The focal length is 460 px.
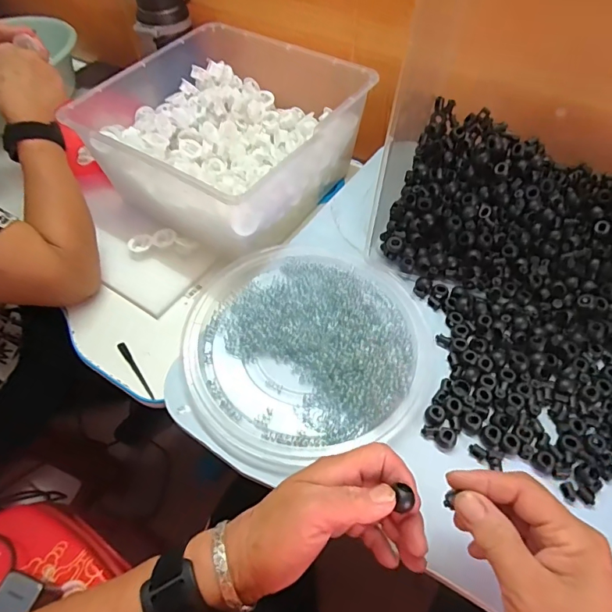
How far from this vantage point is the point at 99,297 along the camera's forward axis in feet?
1.893

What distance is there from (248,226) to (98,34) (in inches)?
27.68

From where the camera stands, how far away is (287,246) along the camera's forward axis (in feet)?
1.723

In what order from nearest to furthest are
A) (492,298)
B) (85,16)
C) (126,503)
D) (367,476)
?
(367,476) < (492,298) < (85,16) < (126,503)

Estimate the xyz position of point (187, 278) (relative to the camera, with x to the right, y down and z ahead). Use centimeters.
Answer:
(-15.3, -3.6, 58.8)

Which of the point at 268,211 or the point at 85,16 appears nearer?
the point at 268,211

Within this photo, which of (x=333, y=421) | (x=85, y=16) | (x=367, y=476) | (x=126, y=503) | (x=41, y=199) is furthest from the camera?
(x=126, y=503)

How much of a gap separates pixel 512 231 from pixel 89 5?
0.895 metres

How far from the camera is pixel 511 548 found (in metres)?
0.251

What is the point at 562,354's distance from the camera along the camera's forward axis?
1.420ft

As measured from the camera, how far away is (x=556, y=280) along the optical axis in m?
0.468

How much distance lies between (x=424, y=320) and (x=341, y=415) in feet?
0.449

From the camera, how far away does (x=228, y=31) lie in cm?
68.2

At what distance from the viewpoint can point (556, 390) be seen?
16.47 inches

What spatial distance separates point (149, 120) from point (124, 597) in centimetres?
55.2

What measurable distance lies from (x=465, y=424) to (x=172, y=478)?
2.950ft

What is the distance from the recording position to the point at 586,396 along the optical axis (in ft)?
1.363

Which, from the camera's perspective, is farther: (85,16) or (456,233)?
(85,16)

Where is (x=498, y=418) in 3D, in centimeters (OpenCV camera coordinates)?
(16.8, 9.9, 39.8)

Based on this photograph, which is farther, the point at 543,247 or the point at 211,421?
the point at 543,247

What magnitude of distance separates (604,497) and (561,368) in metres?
0.112

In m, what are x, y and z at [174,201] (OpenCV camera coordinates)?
(-0.166, -0.131, 0.574)

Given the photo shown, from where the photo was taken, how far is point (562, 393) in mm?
417
